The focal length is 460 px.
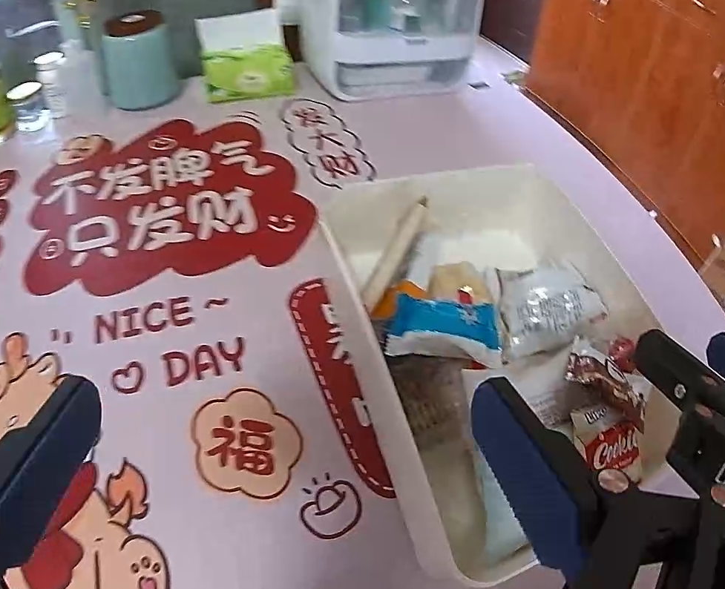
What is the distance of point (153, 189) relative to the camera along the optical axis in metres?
0.477

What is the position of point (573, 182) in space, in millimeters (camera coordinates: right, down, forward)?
(300, -146, 579)

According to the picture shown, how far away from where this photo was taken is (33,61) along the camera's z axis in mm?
516

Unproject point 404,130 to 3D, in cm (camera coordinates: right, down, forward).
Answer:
(6.3, -22.5, 60.6)

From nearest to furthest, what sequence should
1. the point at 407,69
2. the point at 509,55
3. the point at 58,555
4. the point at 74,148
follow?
the point at 58,555, the point at 74,148, the point at 407,69, the point at 509,55

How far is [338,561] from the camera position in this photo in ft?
0.909

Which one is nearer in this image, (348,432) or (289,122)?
(348,432)

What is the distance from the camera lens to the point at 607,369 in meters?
0.292

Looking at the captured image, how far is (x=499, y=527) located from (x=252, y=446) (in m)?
0.185

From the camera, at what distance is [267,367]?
0.363 metres

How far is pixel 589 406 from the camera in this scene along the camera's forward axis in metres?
0.286

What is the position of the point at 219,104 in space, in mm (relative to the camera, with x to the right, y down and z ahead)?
(-205, -280, 606)

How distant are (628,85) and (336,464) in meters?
2.037

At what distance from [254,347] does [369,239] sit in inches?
5.75

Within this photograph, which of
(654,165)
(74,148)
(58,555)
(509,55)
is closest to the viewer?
(58,555)

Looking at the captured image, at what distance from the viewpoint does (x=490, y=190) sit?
17.35 inches

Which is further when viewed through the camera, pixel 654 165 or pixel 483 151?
pixel 654 165

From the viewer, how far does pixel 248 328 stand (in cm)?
38.3

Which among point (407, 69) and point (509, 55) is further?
point (509, 55)

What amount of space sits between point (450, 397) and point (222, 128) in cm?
46.6

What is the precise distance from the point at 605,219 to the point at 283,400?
466mm

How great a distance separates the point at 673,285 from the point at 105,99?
841mm

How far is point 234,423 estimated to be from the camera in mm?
329
